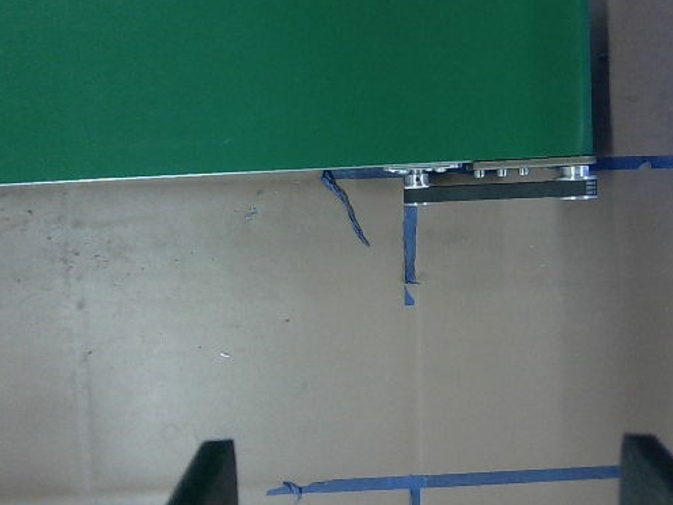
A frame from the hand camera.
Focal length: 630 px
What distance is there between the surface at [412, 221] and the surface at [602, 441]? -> 8.9 in.
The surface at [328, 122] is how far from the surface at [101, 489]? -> 13.0 in.
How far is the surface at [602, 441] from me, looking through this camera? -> 19.0 in.
